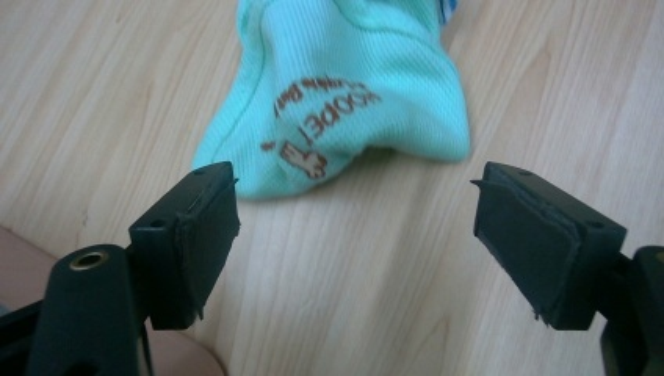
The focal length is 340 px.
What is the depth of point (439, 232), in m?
0.166
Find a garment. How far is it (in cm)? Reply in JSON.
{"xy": [337, 101], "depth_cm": 14.1}
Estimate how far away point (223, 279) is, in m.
0.190
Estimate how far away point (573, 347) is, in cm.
14.2
